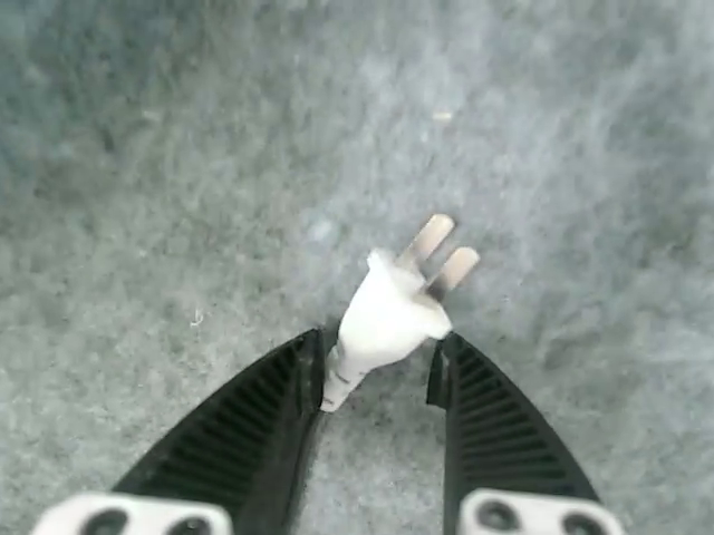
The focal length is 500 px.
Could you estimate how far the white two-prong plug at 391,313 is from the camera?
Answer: roughly 11.2 centimeters
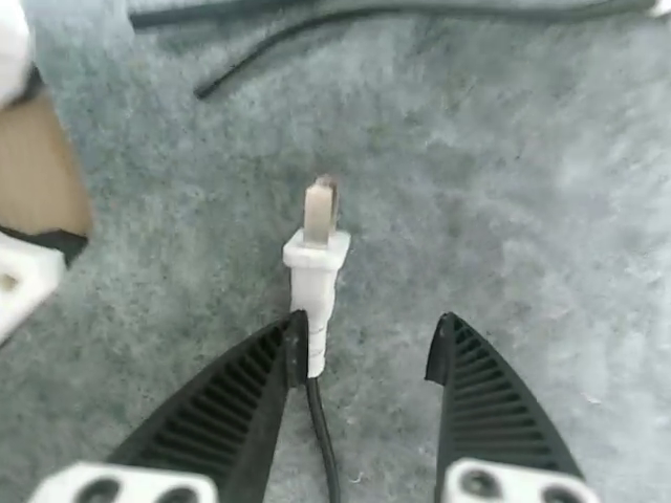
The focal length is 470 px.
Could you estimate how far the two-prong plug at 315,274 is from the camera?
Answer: roughly 12.3 centimeters
